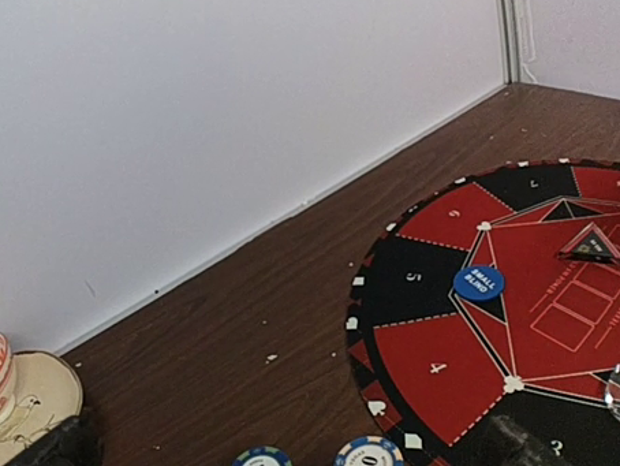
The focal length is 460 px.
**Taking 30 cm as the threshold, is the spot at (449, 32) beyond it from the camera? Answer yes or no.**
Yes

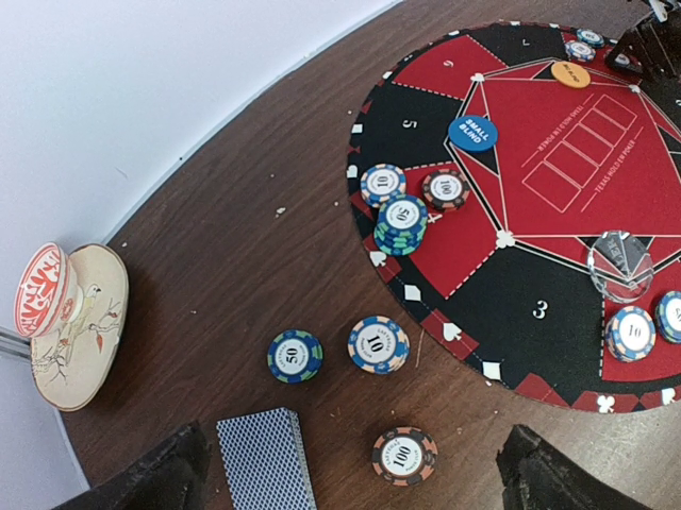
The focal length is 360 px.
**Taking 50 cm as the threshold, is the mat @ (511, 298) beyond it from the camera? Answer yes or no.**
No

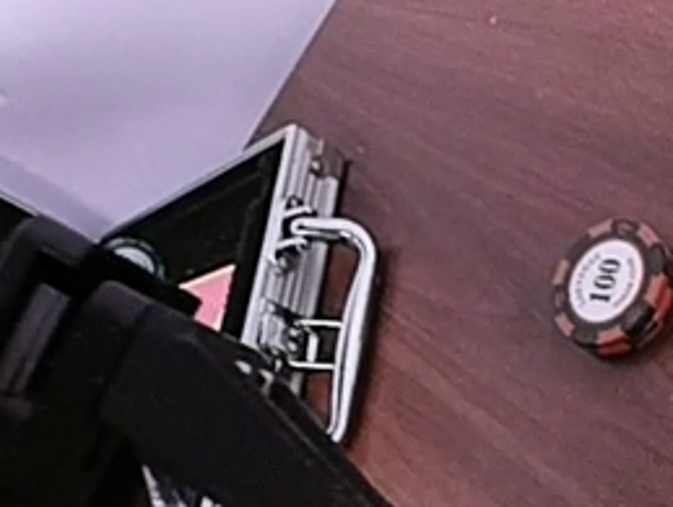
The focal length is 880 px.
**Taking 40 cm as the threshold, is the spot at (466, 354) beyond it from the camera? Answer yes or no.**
No

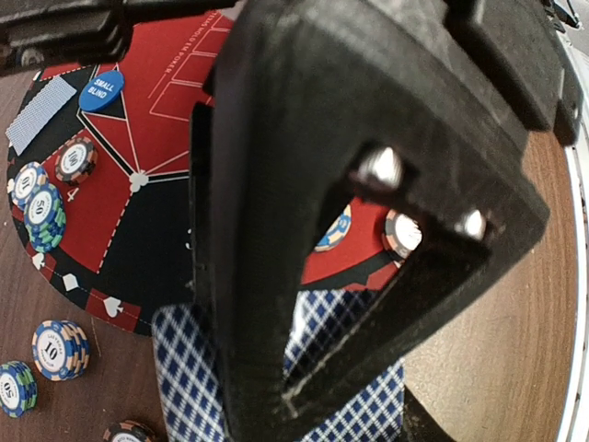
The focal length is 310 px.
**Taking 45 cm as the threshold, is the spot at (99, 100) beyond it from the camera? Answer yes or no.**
No

